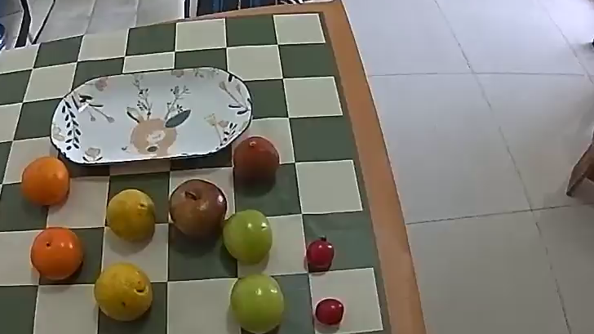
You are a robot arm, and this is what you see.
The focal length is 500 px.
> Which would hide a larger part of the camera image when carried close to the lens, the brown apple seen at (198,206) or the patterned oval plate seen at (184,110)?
the patterned oval plate
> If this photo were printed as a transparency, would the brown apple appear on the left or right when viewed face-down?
right
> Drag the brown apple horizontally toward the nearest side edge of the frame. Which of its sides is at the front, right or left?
left
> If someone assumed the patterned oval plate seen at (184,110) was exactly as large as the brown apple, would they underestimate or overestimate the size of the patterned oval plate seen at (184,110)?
underestimate
